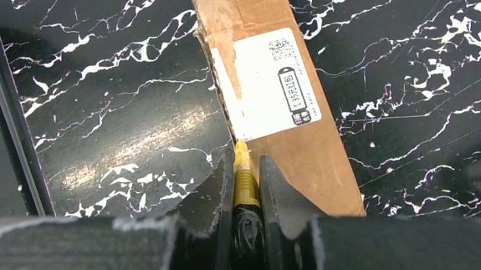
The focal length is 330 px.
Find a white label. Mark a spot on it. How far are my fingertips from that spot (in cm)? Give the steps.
Where the fingertips would meet: at (248, 159), depth ≈ 14.9 cm
White label: at (278, 103), depth ≈ 23.4 cm
Forward = object depth - fingertip depth = 23.4 - 14.9 = 8.5 cm
Right of the fingertips ≈ 2.0 cm
Down from the fingertips ≈ -2.9 cm
Straight-line distance = √(forward² + right² + down²) = √(8.5² + 2.0² + (-2.9)²) = 9.2 cm
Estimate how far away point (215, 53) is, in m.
0.242
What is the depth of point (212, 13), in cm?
25.2
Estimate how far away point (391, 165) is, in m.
0.296
